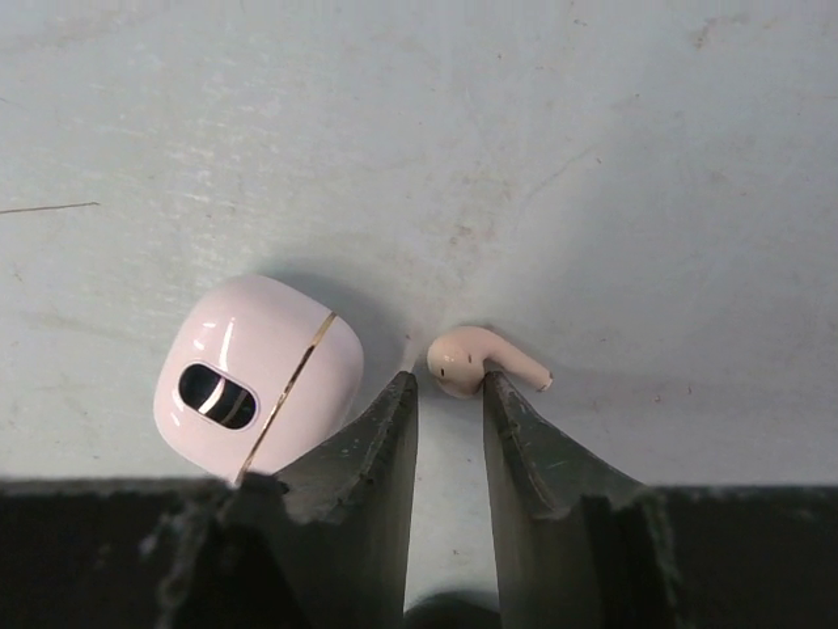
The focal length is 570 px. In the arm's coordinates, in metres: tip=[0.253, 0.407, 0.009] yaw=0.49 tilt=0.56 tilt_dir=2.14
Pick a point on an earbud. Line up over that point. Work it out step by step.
Earbud: at (470, 346)
Going straight down, the gripper lands at: (447, 383)
Error right in the image ≈ 0.007 m
Error up in the image ≈ 0.011 m
Image right, in the arm's axes = (cos(yaw), sin(yaw)) = (cos(0.49), sin(0.49)) = (0.882, 0.471)
Image up, in the arm's axes = (-sin(yaw), cos(yaw)) = (-0.471, 0.882)
Move = error right × image right + error up × image up = 0.007 × (0.882, 0.471) + 0.011 × (-0.471, 0.882) = (0.001, 0.013) m
Goal = tip + move = (0.253, 0.407) + (0.001, 0.013) = (0.254, 0.420) m
Distance to move = √(0.001² + 0.013²) = 0.013 m
Lined up to begin with (within 0.02 m)? 0.013 < 0.02, so yes
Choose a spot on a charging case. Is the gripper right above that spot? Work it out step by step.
Charging case: at (258, 385)
Going straight down, the gripper lands at: (447, 383)
Error right in the image ≈ -0.040 m
Error up in the image ≈ 0.010 m
Image right, in the arm's axes = (cos(yaw), sin(yaw)) = (cos(0.49), sin(0.49)) = (0.882, 0.471)
Image up, in the arm's axes = (-sin(yaw), cos(yaw)) = (-0.471, 0.882)
Move = error right × image right + error up × image up = -0.040 × (0.882, 0.471) + 0.010 × (-0.471, 0.882) = (-0.040, -0.010) m
Goal = tip + move = (0.253, 0.407) + (-0.040, -0.010) = (0.213, 0.397) m
Distance to move = √((-0.040)² + (-0.010)²) = 0.041 m
Lined up (within 0.02 m)? 0.041 ≥ 0.02, so no
